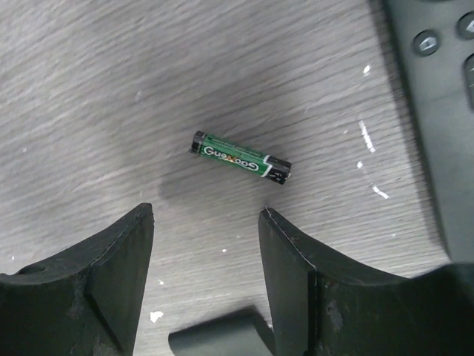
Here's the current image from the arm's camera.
Compute the distance along the gripper's forward axis from the finger tips to the remote. 16 mm
Looking at the image, does the remote sit to the right of the end effector? Yes
What lateral offset do the fingertips have to make up to be aligned with the dark green battery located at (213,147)? 4 mm to the right
